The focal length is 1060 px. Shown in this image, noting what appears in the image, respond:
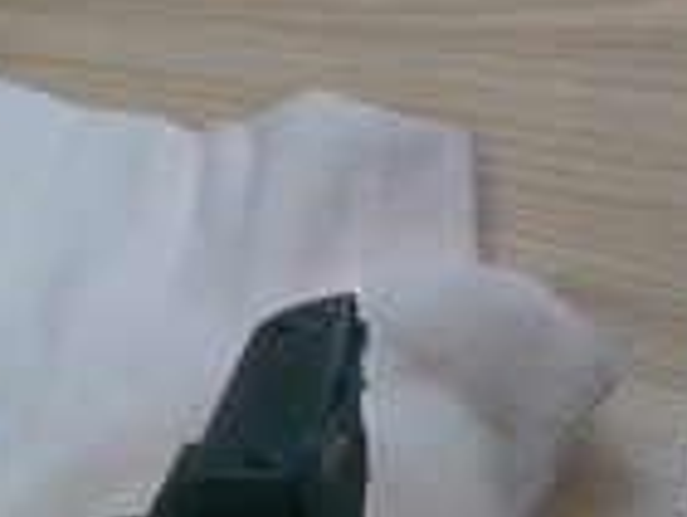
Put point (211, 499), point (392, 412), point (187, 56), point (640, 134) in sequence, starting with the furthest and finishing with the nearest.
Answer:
point (187, 56), point (640, 134), point (392, 412), point (211, 499)

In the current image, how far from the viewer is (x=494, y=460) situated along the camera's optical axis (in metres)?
0.13

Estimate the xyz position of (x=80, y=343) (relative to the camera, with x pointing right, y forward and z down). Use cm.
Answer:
(-4.1, 17.2, 1.4)

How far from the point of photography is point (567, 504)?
0.13 m

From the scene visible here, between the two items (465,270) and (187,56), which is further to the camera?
(187,56)

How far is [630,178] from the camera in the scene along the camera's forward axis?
15.7cm

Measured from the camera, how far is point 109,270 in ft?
0.59

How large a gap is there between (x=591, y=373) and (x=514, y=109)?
6.1 centimetres

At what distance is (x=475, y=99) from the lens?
0.17 meters

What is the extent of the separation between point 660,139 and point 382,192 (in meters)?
0.04

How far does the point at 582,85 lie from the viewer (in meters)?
0.17

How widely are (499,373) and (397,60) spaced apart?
0.08 m

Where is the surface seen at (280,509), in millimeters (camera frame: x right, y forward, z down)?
(-4, 73, 17)

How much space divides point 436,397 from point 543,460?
1.7 centimetres

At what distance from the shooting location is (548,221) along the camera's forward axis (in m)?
0.16

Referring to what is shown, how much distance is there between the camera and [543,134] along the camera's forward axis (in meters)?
0.17

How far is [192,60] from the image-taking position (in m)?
0.20

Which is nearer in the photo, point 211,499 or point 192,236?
point 211,499

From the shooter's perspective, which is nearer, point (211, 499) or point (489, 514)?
point (211, 499)

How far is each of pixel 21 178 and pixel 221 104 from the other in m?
0.04

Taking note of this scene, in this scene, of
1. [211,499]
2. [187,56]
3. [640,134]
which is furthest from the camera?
[187,56]

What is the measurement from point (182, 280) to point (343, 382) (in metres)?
0.09

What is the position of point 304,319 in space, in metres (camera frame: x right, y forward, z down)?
(-0.003, 0.099, 0.006)
